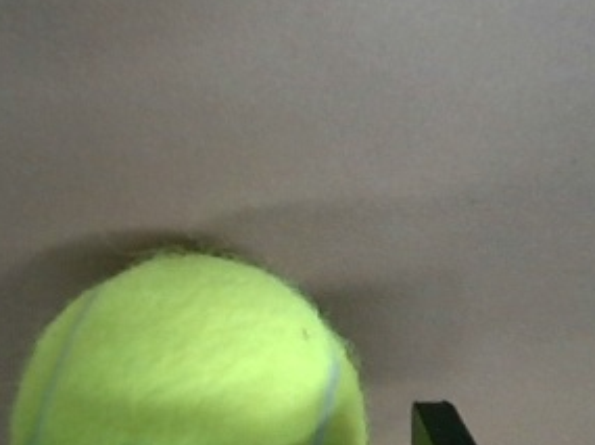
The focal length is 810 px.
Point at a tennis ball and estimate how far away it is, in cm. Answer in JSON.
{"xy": [188, 420], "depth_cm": 13.2}
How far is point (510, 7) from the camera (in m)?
0.17
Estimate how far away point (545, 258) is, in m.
0.19
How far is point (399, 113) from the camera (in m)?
0.18
